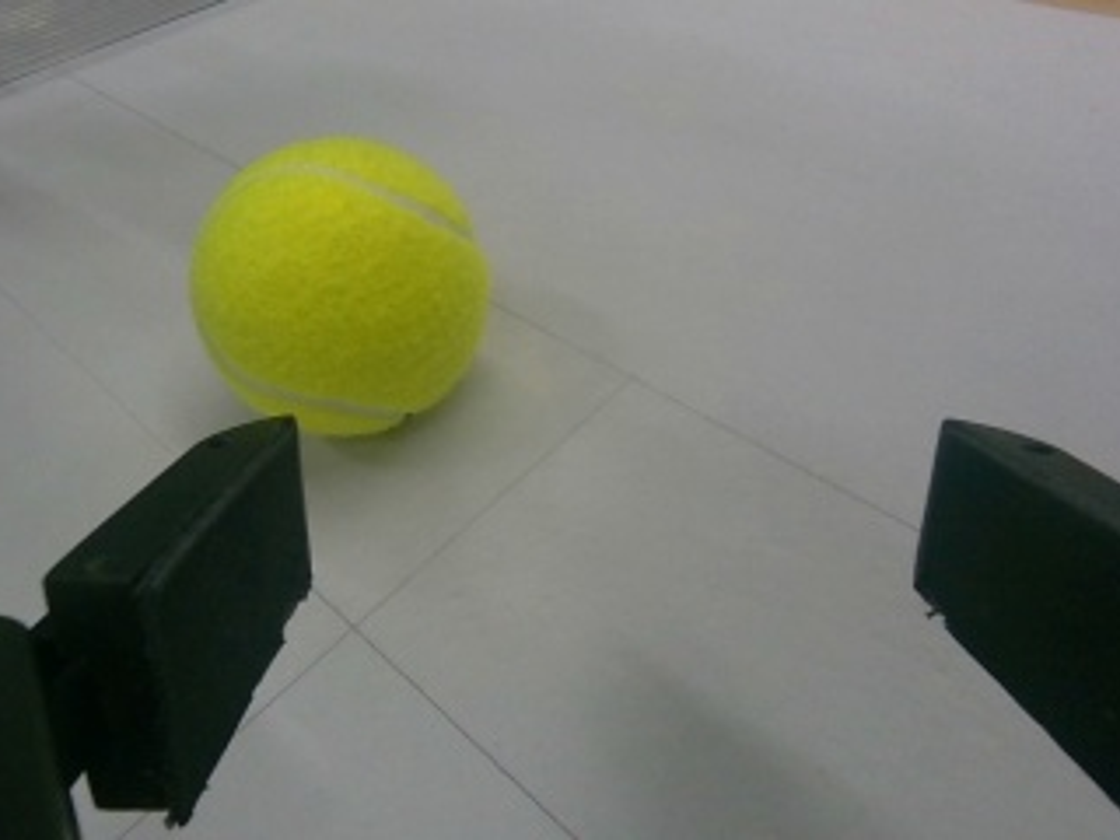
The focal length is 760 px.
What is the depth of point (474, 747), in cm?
13.9
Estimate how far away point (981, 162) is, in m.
0.258
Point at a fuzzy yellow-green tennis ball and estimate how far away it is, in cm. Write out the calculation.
Pixel: (337, 264)
Edge pixels: (273, 152), (404, 415)
Size in pixels = √((404 − 273)² + (415 − 152)²) = 294 px
Real size ≈ 6.2 cm
Distance = focal length × real size ÷ size in pixels = 760 × 6.2 ÷ 294 = 16.0 cm
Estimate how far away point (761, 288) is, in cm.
22.1
